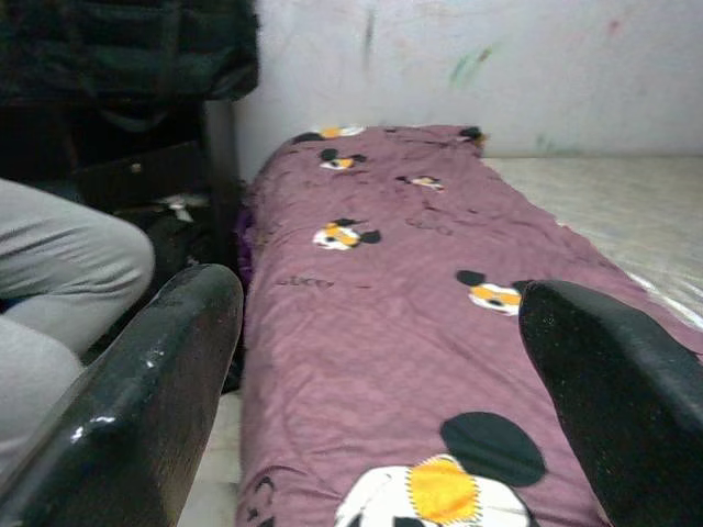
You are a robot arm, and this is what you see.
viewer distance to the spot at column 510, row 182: 127.9 cm.
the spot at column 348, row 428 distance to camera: 51.5 cm.
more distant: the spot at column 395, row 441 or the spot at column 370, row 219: The spot at column 370, row 219.
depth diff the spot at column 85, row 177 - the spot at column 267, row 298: 23.2 cm.
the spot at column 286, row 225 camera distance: 96.4 cm.
